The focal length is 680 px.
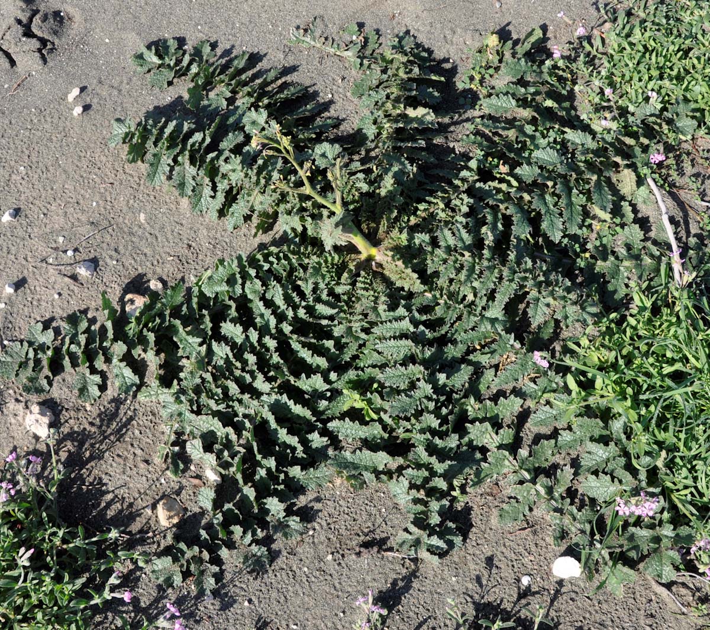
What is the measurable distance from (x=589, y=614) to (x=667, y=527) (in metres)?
0.48

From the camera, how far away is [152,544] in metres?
2.98

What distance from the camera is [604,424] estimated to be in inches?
118

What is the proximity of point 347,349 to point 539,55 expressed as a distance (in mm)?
2157

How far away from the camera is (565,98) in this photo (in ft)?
12.5

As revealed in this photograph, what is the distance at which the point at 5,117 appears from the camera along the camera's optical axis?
4.11m

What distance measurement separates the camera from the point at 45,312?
137 inches

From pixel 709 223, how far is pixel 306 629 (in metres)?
2.70

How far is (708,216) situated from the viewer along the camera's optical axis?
11.3 ft

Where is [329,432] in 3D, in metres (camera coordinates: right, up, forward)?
(-0.12, -0.54, 3.13)

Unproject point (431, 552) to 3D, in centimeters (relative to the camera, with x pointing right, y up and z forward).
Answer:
(32, -99, 284)

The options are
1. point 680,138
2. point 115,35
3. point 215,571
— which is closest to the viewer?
point 215,571

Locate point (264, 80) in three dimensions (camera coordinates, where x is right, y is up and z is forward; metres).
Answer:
(-0.52, 1.36, 3.94)

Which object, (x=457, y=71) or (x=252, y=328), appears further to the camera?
(x=457, y=71)

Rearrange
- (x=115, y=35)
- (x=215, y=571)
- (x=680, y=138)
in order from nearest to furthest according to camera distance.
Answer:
(x=215, y=571) → (x=680, y=138) → (x=115, y=35)

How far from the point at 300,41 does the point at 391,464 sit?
262 cm

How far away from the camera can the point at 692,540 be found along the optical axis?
2.74 m

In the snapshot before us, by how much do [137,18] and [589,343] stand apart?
3464mm

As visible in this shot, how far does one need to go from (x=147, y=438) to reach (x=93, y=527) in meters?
0.44

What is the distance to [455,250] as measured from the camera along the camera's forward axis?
10.4 feet

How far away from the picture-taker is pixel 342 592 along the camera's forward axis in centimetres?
285

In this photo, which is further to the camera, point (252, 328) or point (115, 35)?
point (115, 35)
